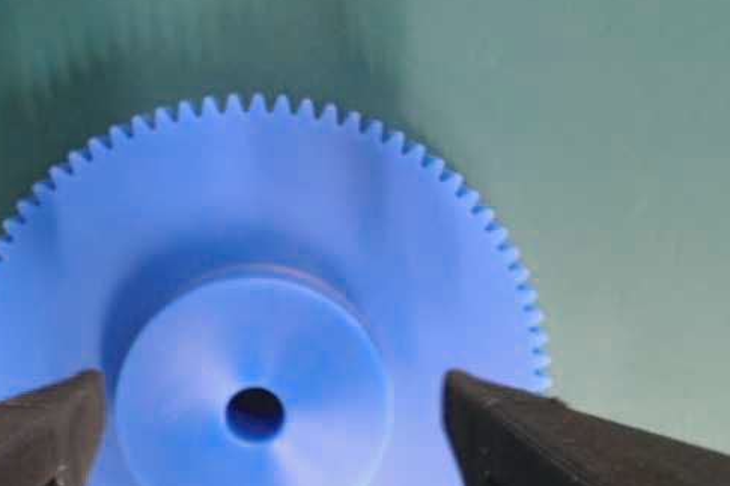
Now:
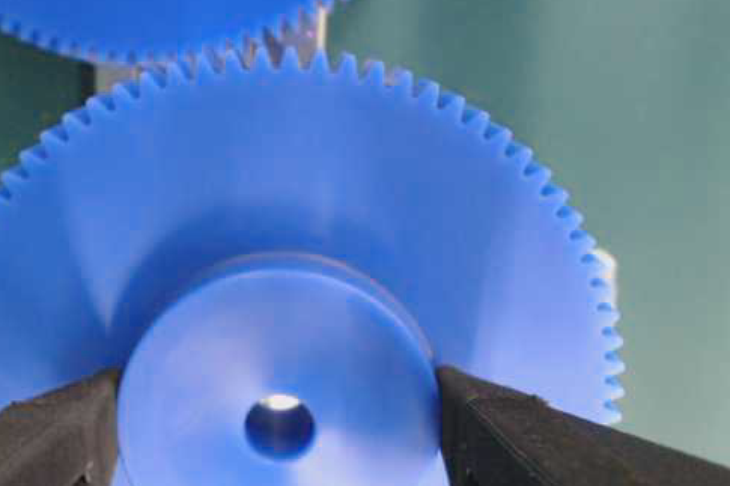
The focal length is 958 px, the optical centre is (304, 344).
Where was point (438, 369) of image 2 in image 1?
moved
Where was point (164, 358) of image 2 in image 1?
moved
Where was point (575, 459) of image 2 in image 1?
on the gripper
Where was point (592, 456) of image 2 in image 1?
on the gripper
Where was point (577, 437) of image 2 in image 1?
on the gripper
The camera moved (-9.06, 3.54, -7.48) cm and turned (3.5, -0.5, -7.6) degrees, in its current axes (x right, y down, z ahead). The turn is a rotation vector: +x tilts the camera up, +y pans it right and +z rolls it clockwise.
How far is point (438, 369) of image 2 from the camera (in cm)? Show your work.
In image 1: it moved, so can't triangulate
Estimated depth ≈ 15.7 cm
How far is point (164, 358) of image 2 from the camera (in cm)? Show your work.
In image 1: it moved, so can't triangulate
Estimated depth ≈ 15.2 cm
